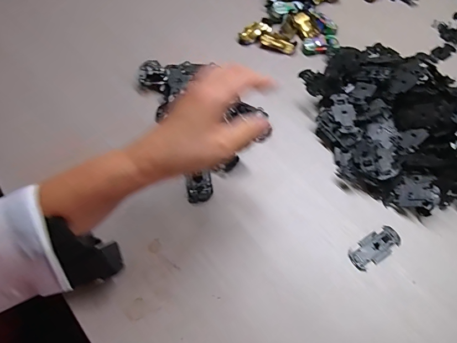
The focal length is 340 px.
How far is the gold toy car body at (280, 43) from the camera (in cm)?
58.2
